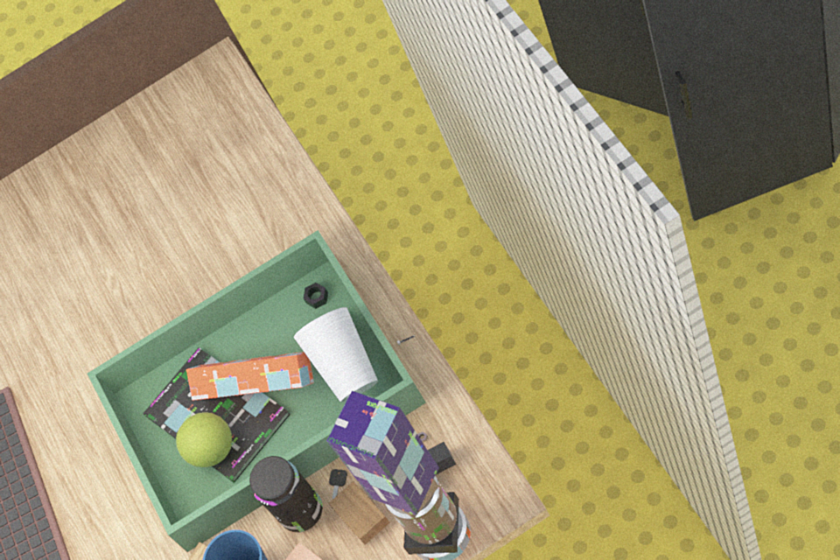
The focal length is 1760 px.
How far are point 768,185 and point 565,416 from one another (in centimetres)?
62.2

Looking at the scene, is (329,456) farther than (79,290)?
No

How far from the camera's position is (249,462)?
8.295ft

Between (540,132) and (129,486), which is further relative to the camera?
(129,486)

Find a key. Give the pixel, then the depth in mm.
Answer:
(337, 479), 2483 mm

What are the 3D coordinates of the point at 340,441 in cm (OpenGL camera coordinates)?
(-9.3, -18.9, -206.2)

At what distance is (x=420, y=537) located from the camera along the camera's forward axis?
231.4 centimetres

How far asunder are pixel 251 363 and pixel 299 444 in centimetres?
13.6

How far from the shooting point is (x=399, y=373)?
2.536 meters

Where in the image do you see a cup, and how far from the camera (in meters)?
(338, 353), 2.445 meters

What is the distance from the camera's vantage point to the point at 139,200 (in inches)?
109.96

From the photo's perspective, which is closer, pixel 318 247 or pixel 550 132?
pixel 550 132

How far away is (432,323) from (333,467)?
1.120 meters

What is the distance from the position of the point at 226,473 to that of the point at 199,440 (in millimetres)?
79

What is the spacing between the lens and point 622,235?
223.4 centimetres

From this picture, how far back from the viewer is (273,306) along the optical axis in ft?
8.658

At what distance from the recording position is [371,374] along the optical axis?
96.80 inches

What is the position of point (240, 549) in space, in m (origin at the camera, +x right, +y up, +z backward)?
(-0.248, -0.371, -2.420)

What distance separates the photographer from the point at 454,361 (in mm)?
3539
